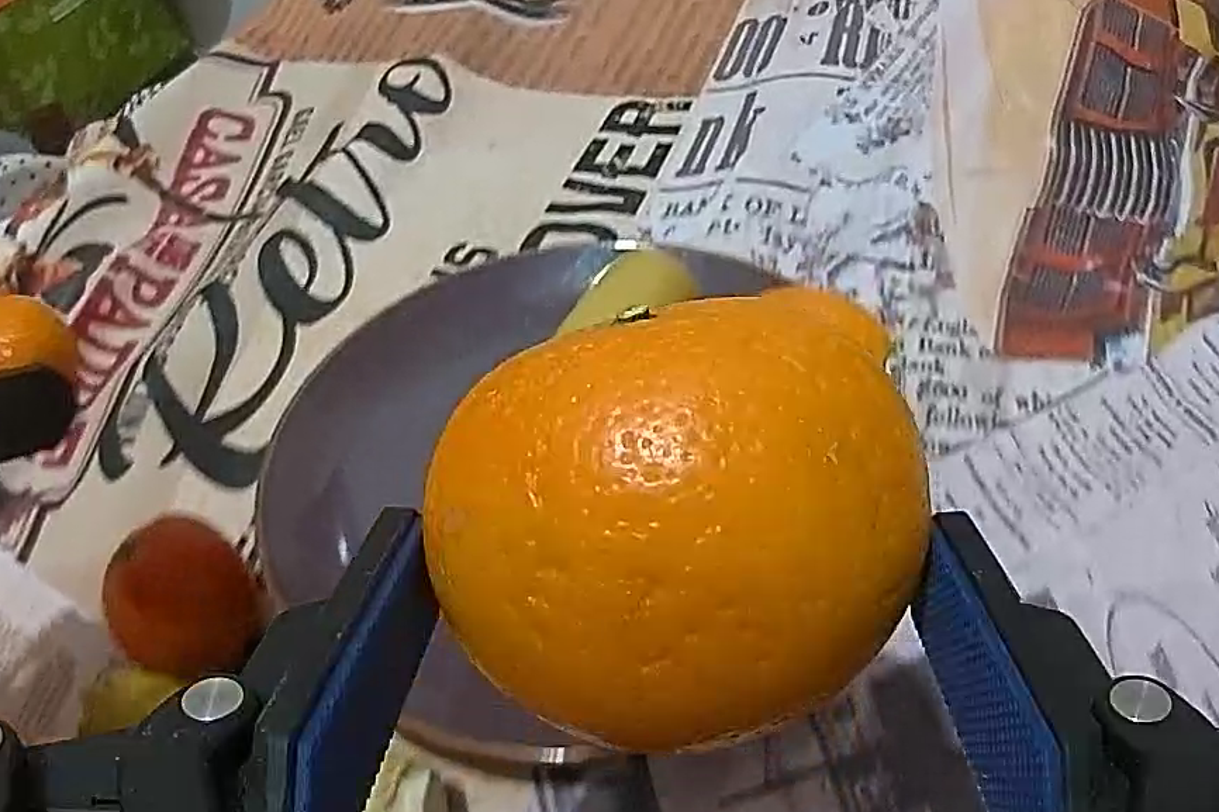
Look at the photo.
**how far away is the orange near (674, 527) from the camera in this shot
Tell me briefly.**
The estimated depth of the orange near (674, 527) from the camera is 89 millimeters.

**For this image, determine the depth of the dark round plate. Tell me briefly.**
The distance between the lens and the dark round plate is 266 millimeters.

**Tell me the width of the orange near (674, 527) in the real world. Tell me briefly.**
To fit around the orange near (674, 527), the fingers should spread 61 millimeters.

